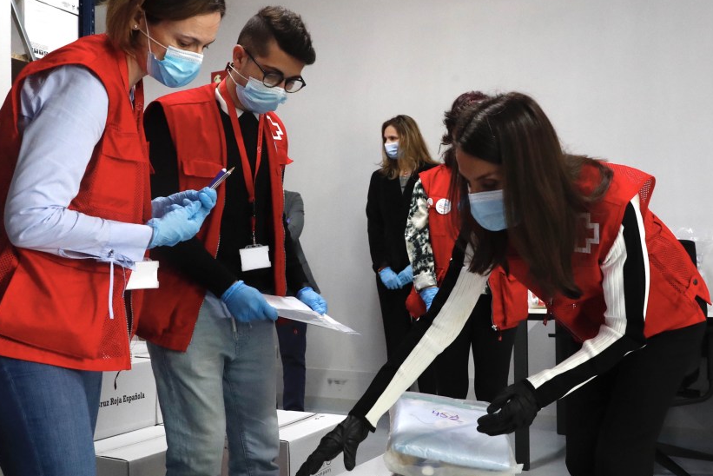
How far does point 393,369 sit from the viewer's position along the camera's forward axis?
4.70ft

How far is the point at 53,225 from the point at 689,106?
11.3 feet

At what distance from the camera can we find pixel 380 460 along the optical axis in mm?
1777

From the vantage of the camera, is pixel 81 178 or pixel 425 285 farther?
pixel 425 285

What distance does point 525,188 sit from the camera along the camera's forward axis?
48.8 inches

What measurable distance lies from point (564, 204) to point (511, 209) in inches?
3.7

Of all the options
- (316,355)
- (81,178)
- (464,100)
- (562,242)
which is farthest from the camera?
(316,355)

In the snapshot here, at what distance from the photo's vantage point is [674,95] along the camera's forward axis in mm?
3619

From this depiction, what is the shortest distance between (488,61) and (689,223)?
4.53ft

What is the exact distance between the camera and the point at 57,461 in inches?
38.4

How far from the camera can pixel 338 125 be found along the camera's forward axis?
4430mm

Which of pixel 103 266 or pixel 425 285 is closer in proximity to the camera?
pixel 103 266

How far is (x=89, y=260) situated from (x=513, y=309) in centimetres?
166

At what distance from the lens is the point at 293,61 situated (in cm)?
154

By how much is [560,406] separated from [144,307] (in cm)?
264

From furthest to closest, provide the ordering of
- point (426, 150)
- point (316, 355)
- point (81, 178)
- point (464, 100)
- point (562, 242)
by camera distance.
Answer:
point (316, 355) → point (426, 150) → point (464, 100) → point (562, 242) → point (81, 178)

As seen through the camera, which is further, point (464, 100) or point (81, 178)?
point (464, 100)

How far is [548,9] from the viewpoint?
384 cm

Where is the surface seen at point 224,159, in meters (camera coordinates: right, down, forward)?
(-0.29, -0.17, 1.51)

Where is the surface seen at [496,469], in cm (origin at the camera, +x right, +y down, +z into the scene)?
(31, 51, 156)

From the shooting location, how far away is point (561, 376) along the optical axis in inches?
51.2

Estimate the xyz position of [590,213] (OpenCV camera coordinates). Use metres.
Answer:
(0.44, -0.05, 1.32)

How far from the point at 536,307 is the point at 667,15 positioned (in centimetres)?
172
